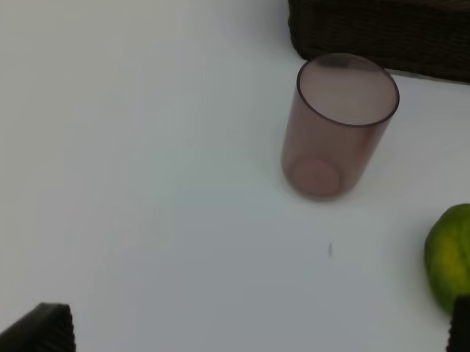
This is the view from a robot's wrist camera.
Prompt: With x growing to the right, is centre_x minus the dark brown basket near (x=451, y=15)'s x greater than zero?
Response: No

Prompt: If the gripper moved a little to the right in this view, would it get closer to the mauve cup?
Response: Yes

Prompt: A card covers exactly one half of the image, right or left. Which half must it be if the part of the dark brown basket near (x=451, y=15) is showing?
Response: Left

Prompt: Which direction, right or left, would you tug the mauve cup to get it nearer the middle of the image?
Response: Left

